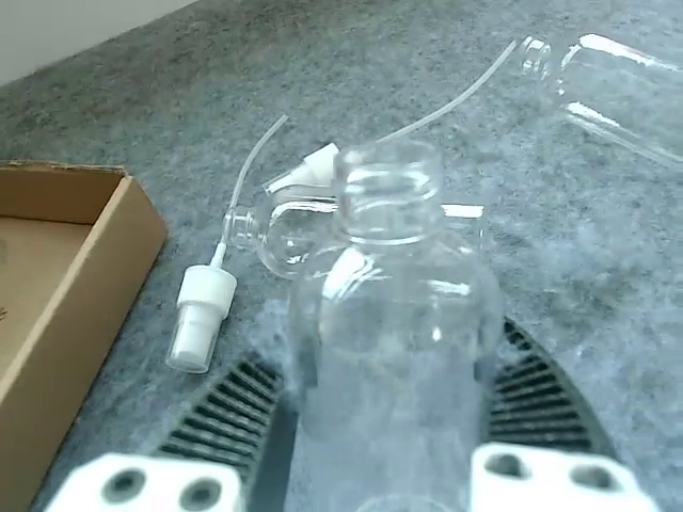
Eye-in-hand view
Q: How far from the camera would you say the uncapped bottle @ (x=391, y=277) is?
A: 9.7 cm.
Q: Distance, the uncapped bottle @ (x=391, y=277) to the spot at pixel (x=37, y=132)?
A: 32.2 cm.
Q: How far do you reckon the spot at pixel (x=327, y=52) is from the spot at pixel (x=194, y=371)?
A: 22.5 cm.
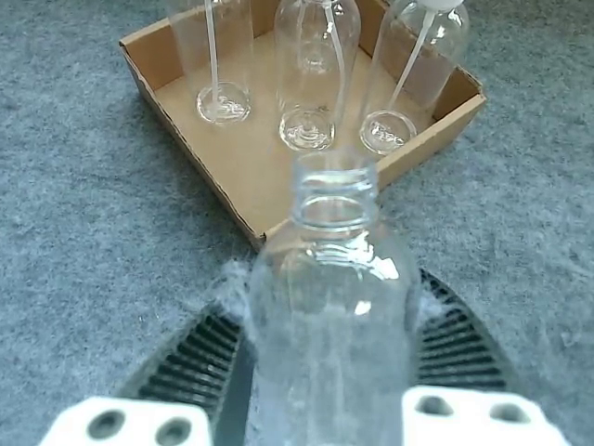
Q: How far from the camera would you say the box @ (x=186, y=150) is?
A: 24.1 cm.
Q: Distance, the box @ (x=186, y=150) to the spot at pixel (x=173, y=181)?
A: 2.5 cm.
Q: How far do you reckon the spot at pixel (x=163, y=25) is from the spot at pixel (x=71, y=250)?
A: 14.2 cm.
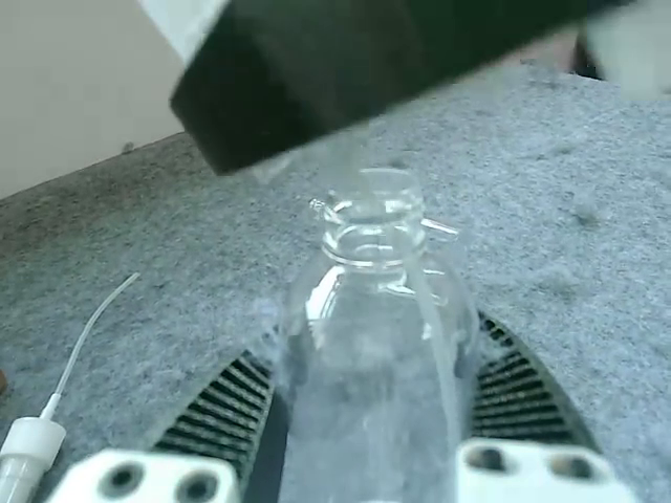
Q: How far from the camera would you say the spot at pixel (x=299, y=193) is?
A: 39.6 cm.
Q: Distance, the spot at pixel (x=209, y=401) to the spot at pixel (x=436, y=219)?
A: 28.7 cm.
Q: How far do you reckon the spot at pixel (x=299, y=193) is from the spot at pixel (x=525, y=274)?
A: 18.8 cm.
